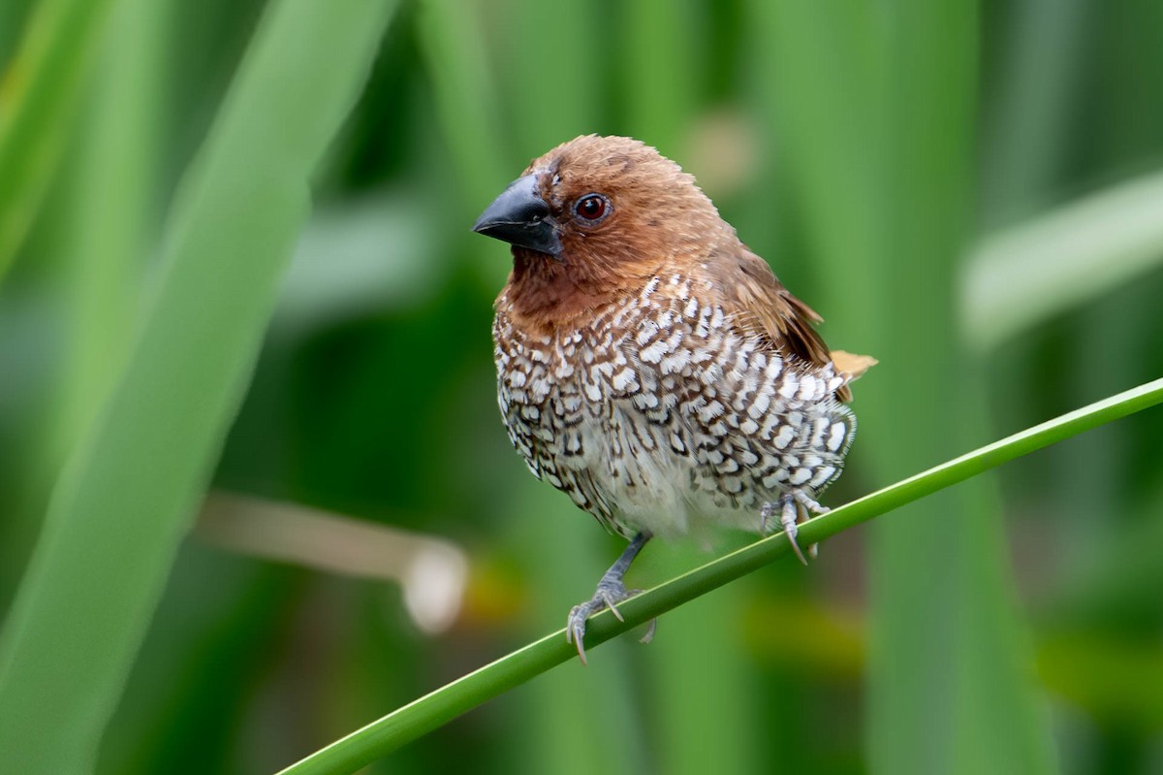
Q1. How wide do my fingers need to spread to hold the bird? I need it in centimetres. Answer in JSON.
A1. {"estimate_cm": 4.2}

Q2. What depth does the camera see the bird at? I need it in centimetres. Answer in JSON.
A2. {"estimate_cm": 26.6}

